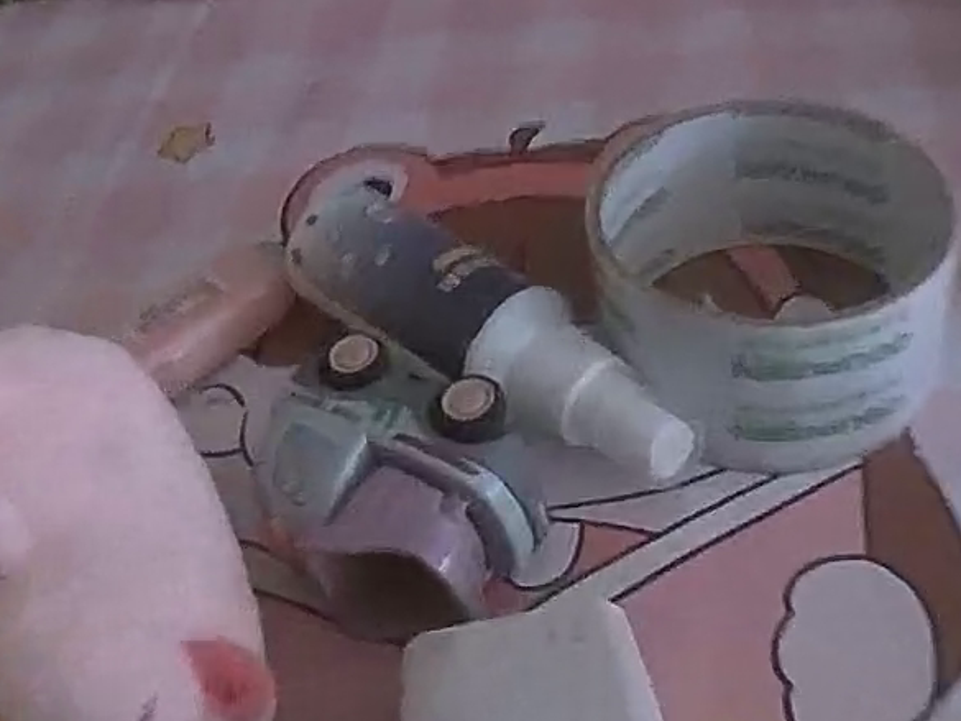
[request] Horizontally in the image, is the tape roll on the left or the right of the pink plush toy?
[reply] right
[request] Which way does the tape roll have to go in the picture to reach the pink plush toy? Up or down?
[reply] down
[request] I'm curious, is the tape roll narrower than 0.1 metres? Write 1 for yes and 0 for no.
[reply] 1
